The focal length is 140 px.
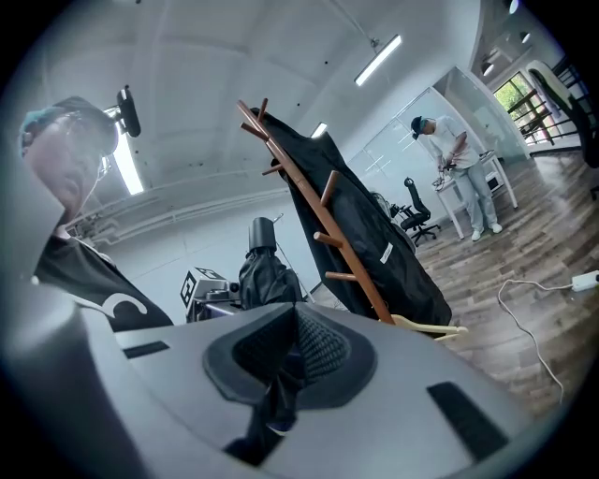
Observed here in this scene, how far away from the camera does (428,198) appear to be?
233.4cm

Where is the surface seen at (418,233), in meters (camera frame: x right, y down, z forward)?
(2.290, -0.064, 2.242)

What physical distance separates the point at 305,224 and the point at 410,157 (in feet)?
11.418

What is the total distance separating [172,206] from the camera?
240.8cm

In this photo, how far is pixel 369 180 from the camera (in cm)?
322.4

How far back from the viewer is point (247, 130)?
0.353m

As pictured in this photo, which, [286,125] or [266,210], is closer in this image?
[286,125]

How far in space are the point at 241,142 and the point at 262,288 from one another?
3.605m

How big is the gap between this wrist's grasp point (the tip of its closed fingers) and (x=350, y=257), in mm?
275

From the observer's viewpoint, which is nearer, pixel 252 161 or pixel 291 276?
pixel 291 276

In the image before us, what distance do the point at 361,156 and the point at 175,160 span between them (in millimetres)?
4259

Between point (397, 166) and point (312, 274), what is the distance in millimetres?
3385

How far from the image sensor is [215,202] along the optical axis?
2.743 meters

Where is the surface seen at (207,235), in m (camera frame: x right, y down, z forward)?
(-2.008, -0.032, 2.777)

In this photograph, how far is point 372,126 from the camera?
2705 millimetres

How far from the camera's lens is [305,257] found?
3.824 m

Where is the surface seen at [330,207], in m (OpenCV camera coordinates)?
(0.083, -0.078, 0.362)

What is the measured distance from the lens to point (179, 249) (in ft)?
7.778

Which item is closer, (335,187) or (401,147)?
(335,187)

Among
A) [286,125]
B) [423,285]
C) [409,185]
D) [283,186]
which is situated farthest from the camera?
[283,186]

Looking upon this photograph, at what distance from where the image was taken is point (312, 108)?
256.2cm

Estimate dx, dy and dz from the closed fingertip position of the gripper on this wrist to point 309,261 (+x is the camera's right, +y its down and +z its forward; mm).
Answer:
(281, 625, 3724)

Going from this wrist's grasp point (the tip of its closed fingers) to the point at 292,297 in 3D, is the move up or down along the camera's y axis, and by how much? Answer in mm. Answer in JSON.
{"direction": "down", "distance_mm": 28}

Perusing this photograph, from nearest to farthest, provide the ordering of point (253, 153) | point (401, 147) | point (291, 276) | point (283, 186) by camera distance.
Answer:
point (291, 276) < point (401, 147) < point (253, 153) < point (283, 186)

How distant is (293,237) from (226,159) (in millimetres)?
2624

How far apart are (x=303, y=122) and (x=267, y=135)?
11.337ft

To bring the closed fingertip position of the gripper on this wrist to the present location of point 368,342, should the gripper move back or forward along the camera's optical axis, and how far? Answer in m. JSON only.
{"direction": "back", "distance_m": 0.054}
